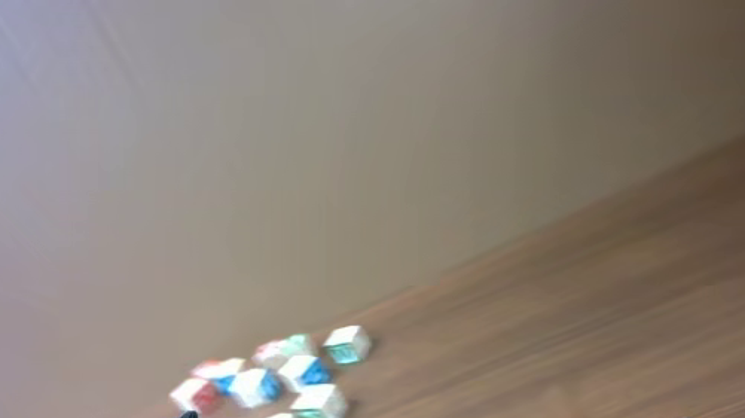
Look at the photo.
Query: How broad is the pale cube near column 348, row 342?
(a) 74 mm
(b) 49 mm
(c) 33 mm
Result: b
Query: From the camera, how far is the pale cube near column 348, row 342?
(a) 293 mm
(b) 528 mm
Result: b
